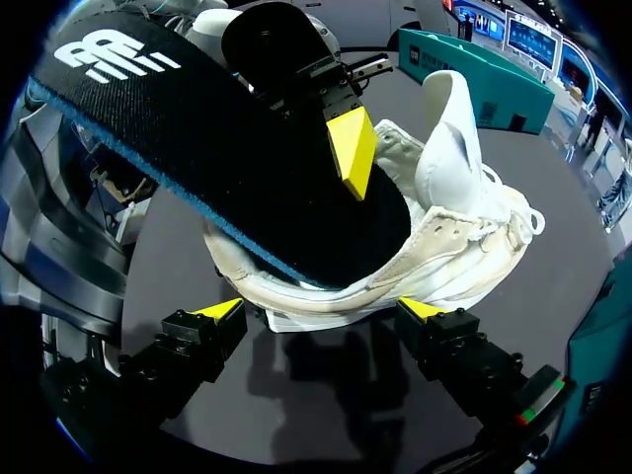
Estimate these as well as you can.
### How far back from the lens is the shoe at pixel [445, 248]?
approx. 8.9 cm

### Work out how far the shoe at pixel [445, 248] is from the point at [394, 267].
approx. 3.0 cm

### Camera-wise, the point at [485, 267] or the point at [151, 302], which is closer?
the point at [485, 267]

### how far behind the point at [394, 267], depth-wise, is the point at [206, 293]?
approx. 10.8 cm

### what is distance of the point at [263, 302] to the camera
approx. 11.2 cm

